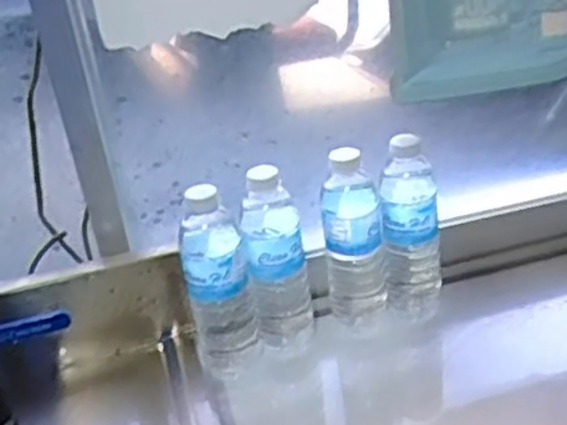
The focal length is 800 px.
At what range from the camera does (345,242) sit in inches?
30.83

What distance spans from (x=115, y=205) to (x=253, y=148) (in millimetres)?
146

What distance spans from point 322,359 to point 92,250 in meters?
0.270

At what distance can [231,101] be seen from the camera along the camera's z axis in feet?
2.479

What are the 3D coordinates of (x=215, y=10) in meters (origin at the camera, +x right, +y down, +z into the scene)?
(-0.073, -0.218, 0.863)

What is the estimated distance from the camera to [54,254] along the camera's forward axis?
0.834 m

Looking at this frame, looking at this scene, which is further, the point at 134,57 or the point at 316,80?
the point at 316,80

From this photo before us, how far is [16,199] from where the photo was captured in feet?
2.592

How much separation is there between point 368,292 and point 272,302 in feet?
0.342

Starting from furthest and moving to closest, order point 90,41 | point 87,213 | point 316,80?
1. point 316,80
2. point 87,213
3. point 90,41

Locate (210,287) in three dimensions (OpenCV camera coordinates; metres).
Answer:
(-0.068, 0.071, 0.754)

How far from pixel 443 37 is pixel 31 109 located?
39.8cm

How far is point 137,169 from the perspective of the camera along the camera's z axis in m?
0.772

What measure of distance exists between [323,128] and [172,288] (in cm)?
22.3

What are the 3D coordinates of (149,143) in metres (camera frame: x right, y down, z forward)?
(-0.127, -0.066, 0.762)

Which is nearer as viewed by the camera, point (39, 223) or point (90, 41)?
point (90, 41)

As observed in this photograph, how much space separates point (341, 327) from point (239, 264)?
0.520 ft

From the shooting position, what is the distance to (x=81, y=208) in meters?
0.786

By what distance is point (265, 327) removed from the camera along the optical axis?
826 millimetres

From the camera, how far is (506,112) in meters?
0.861

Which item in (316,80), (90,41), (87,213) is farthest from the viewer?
(316,80)

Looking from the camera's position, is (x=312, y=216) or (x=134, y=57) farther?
(x=312, y=216)

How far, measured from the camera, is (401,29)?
76.7 cm
